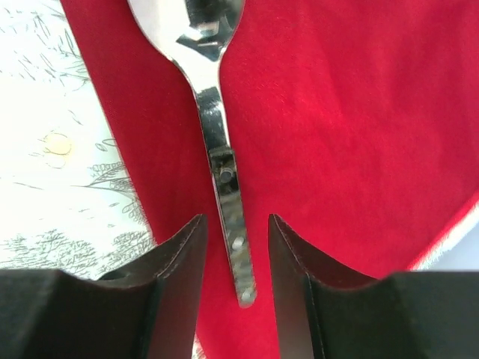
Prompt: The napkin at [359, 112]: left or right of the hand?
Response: The napkin at [359, 112]? right.

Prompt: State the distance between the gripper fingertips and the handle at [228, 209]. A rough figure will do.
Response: roughly 7 mm

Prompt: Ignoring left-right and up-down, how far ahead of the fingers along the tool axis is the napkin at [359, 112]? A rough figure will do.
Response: Still 49 mm.

